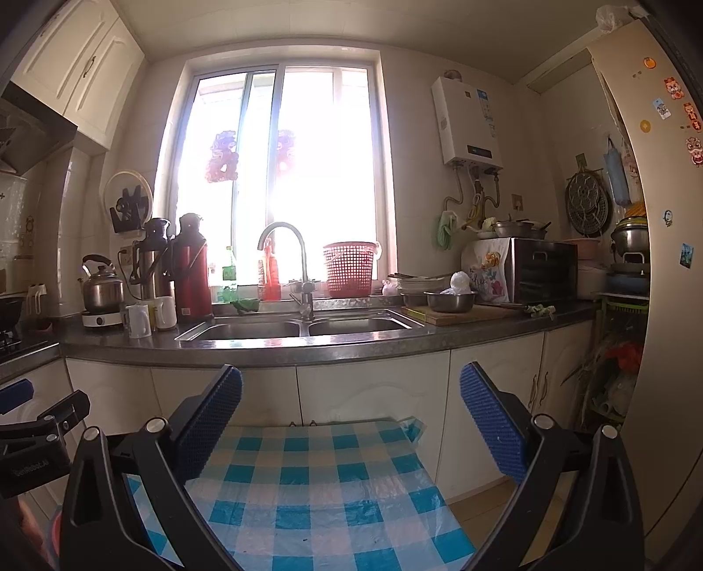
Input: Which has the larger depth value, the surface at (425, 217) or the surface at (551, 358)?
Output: The surface at (425, 217), I'd say.
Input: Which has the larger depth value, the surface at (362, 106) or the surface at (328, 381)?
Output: The surface at (362, 106), I'd say.
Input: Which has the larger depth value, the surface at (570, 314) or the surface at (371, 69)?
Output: The surface at (371, 69), I'd say.
